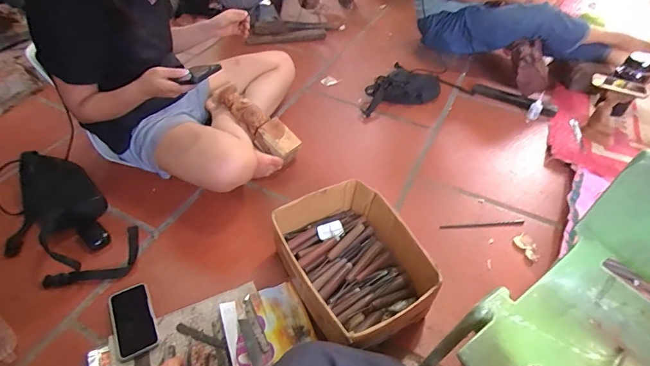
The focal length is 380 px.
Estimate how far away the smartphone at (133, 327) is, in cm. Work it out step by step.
Opposite edges: (127, 288), (140, 355)
Physical span across the line of sight ≈ 14.1 cm
Span in pixels = √((140 − 127)² + (355 − 288)²) = 68 px
Distance = focal length × physical span / span in pixels = 380 × 14.1 / 68 = 78.8 cm
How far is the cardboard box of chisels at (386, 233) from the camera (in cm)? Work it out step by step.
Opposite edges: (313, 191), (397, 333)
Physical span across the line of sight ≈ 35.4 cm
Span in pixels = √((397 − 313)² + (333 − 191)²) = 165 px
Distance = focal length × physical span / span in pixels = 380 × 35.4 / 165 = 81.5 cm
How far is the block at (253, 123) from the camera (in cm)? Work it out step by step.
Opposite edges: (218, 88), (293, 160)
Physical span across the line of sight ≈ 30.9 cm
Span in pixels = √((293 − 218)² + (160 − 88)²) = 104 px
Distance = focal length × physical span / span in pixels = 380 × 30.9 / 104 = 112.9 cm
